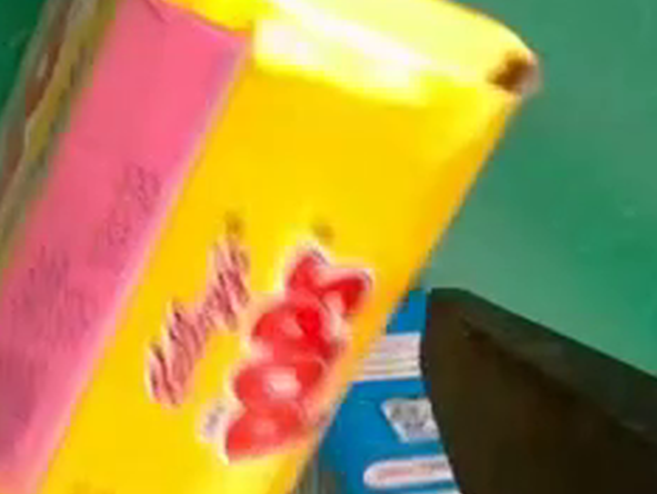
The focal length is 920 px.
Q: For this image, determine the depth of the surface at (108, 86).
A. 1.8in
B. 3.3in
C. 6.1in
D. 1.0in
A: B.
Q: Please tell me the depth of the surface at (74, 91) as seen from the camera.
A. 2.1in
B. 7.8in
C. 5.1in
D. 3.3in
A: D.
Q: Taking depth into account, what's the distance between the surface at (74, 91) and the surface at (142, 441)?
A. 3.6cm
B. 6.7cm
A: A.
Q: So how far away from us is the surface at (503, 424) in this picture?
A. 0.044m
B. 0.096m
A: B.
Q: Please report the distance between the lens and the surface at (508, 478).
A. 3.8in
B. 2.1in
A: A.
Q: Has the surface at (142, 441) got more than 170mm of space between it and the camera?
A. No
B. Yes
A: A.
